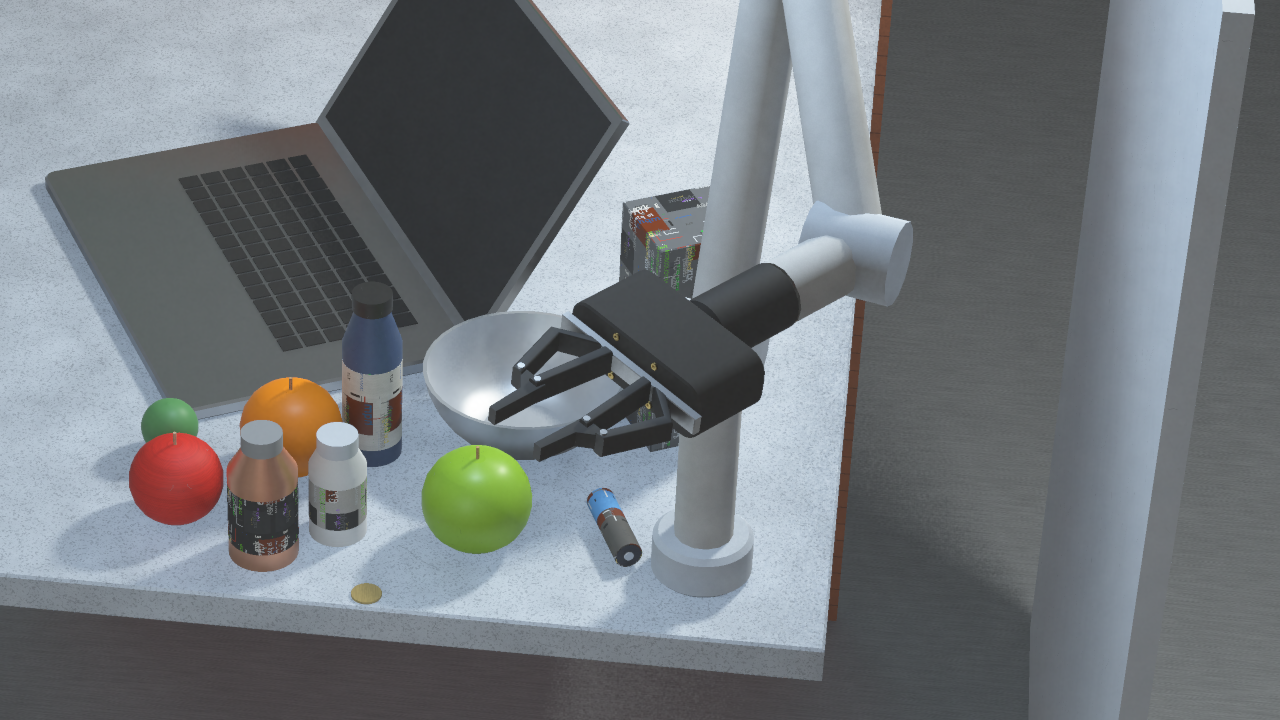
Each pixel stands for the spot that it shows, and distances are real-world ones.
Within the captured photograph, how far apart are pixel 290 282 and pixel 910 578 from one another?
1189mm

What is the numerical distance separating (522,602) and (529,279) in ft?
1.357

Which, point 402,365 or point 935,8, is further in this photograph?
point 935,8

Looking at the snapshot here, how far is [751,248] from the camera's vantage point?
2636mm

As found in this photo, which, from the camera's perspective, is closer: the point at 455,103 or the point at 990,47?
the point at 455,103

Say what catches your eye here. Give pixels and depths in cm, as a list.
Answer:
- laptop (349,204): 314.7 cm

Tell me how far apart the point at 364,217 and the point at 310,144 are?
120mm

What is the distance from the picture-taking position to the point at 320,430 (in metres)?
2.766

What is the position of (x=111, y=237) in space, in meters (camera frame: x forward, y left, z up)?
(3.093, 0.425, 0.099)

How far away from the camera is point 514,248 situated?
9.771 feet

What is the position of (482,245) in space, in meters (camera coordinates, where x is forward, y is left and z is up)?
(3.012, 0.123, 0.090)

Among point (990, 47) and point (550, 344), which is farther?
point (990, 47)

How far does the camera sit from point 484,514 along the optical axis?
108.24 inches

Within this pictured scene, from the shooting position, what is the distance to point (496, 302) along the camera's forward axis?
117.20 inches

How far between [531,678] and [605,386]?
1.027 meters

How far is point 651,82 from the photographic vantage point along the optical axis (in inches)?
131.82

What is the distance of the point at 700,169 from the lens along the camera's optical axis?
3236 millimetres

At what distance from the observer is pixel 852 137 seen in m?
2.474
